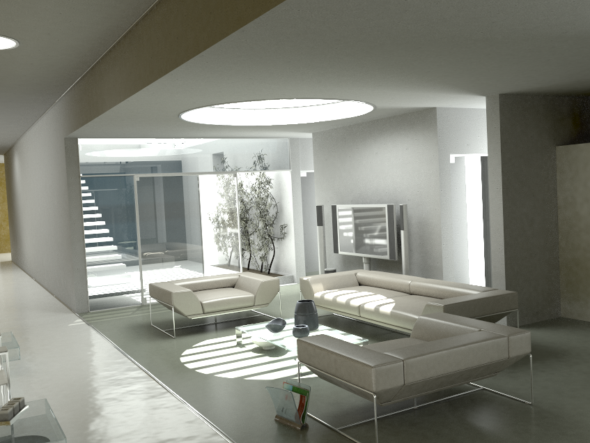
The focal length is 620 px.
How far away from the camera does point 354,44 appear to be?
14.1ft

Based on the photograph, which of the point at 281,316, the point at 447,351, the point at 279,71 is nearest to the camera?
the point at 447,351

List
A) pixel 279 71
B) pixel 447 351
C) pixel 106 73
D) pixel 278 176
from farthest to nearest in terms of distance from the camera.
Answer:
pixel 278 176 → pixel 106 73 → pixel 279 71 → pixel 447 351

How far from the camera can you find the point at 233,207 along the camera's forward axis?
1082 cm

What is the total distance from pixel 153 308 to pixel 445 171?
492 cm

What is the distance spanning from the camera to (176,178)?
33.9 ft

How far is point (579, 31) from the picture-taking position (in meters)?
4.16

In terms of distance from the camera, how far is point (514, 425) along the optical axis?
4.29 m

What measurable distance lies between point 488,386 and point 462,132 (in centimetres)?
398

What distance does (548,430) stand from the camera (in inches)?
164

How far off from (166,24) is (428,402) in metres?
3.62

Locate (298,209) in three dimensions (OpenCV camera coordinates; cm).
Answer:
(7, -22, 1150)

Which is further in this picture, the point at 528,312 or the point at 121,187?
the point at 121,187

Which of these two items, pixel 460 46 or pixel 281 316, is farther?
pixel 281 316

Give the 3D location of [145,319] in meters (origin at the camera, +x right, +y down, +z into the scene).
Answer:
(-2.13, 1.39, 8.88)

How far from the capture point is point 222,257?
1074 cm

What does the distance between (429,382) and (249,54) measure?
2620 mm

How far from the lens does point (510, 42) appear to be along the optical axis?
4.41 metres

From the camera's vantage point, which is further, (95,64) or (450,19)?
(95,64)

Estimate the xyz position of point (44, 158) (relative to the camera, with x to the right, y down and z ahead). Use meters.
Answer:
(-4.59, -1.17, 11.47)

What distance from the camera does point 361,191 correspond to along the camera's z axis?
9.46 meters

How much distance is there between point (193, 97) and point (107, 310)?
188 inches

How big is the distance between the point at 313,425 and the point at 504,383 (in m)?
1.79
